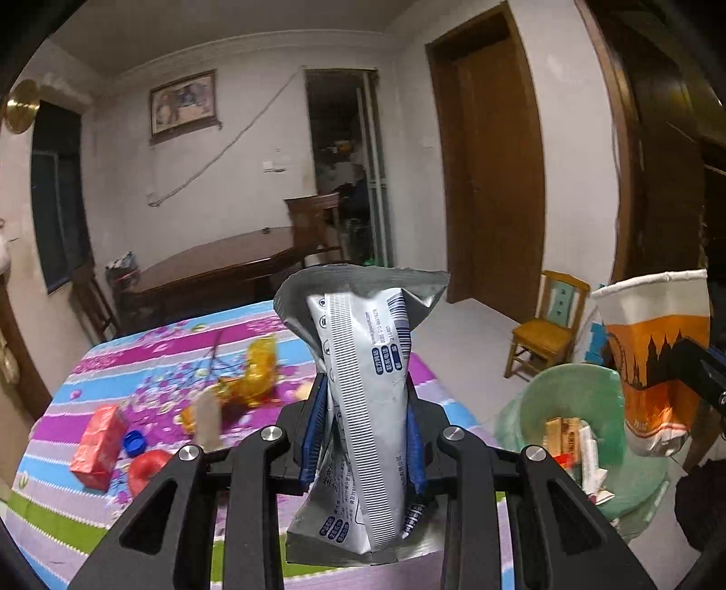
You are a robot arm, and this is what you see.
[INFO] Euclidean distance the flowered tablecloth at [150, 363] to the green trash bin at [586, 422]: 0.744 metres
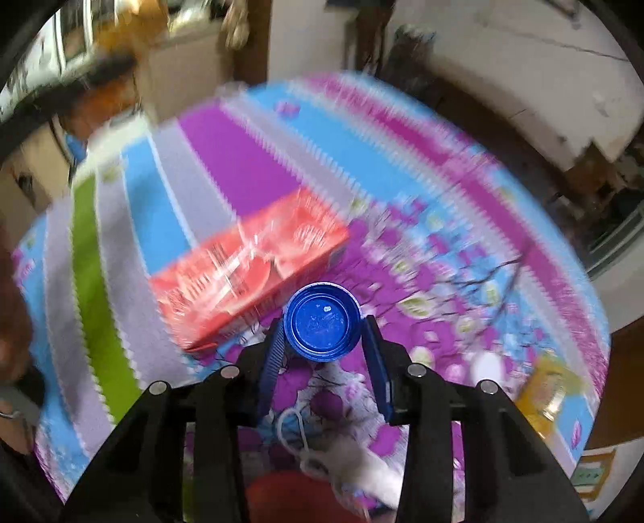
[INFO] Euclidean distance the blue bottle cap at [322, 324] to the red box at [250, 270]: 0.056 metres
